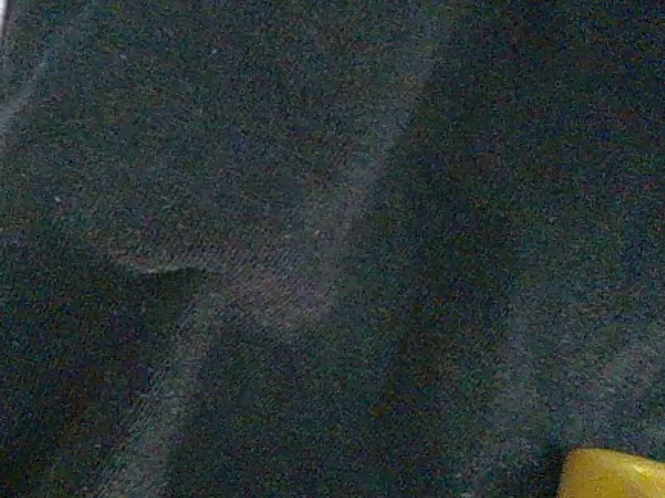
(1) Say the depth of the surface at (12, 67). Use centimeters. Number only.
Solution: 8.4
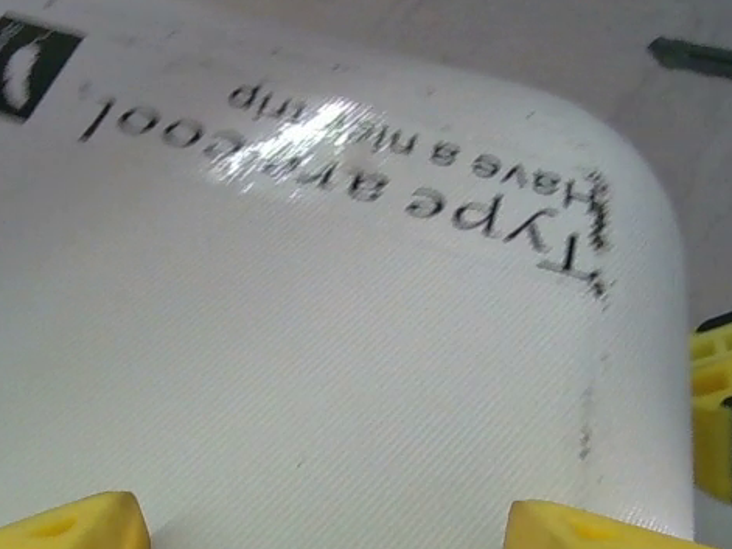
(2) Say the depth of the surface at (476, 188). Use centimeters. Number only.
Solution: 13.5
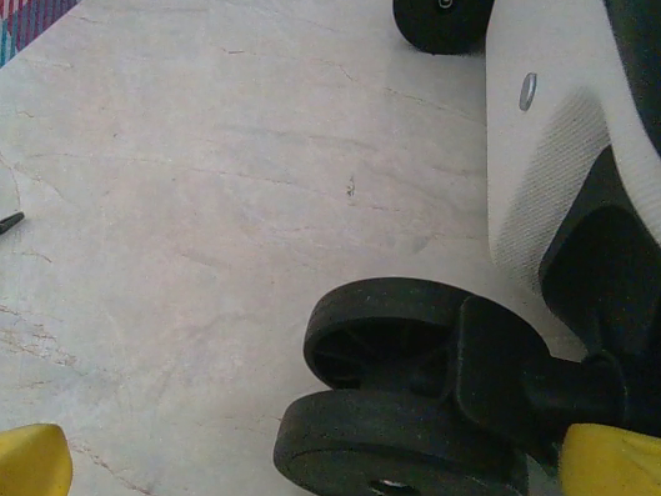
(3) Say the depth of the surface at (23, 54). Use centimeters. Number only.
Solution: 29.3
